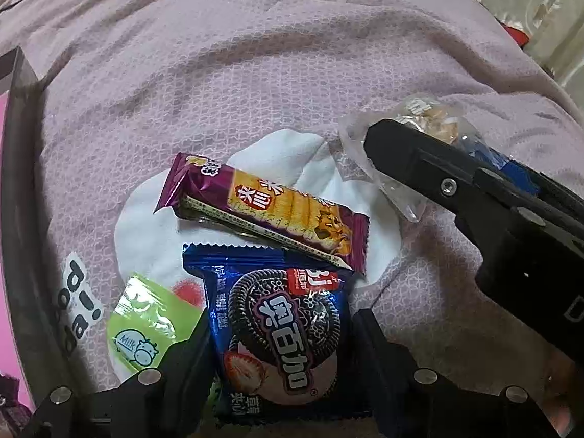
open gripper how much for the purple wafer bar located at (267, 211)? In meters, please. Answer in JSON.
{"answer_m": 0.02}
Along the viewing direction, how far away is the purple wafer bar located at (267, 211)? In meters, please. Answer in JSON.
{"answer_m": 0.12}
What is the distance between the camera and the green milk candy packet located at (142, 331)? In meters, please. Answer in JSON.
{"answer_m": 0.11}
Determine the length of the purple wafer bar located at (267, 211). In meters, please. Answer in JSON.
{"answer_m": 0.09}
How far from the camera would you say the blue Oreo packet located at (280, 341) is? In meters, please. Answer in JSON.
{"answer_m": 0.10}
